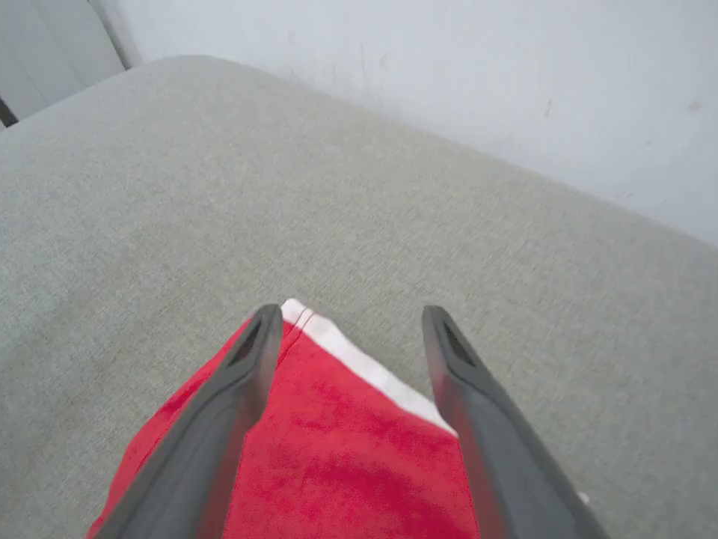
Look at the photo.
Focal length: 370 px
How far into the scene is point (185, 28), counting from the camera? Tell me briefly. The camera is separated from point (185, 28) by 71.7 cm.
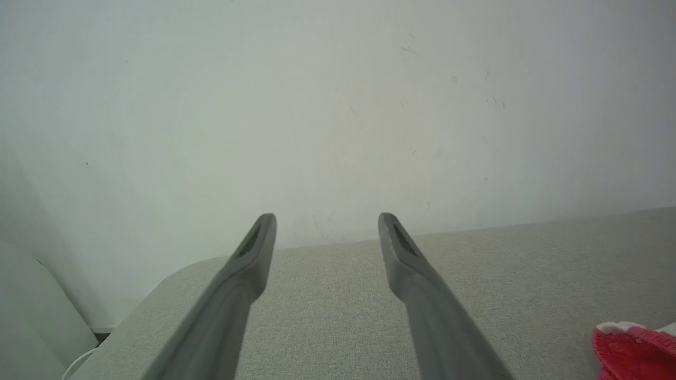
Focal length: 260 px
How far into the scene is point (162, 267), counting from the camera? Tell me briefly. The camera is separated from point (162, 267) by 67.1 cm.
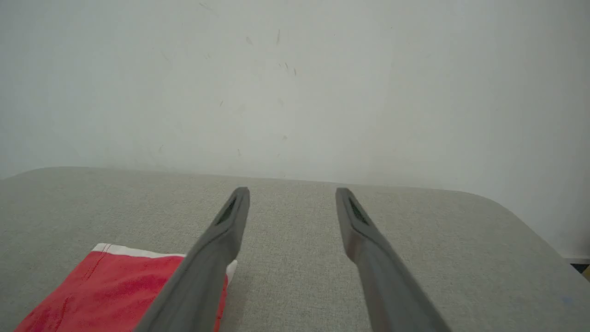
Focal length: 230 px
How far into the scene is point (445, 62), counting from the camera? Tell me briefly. The camera is separated from point (445, 62) by 43.5 cm.
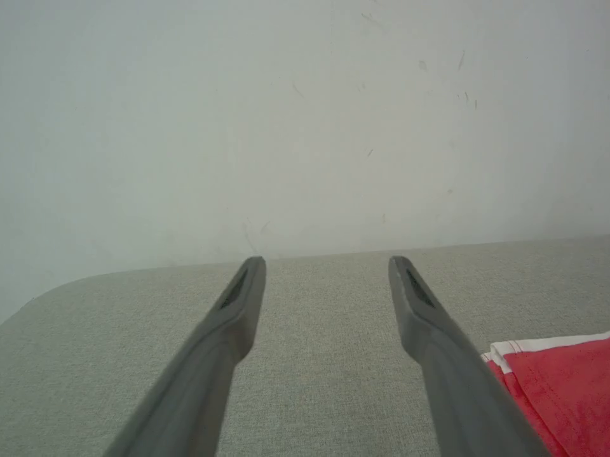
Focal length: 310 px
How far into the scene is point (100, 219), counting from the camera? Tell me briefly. The camera is separated from point (100, 219) by 57.0 cm.
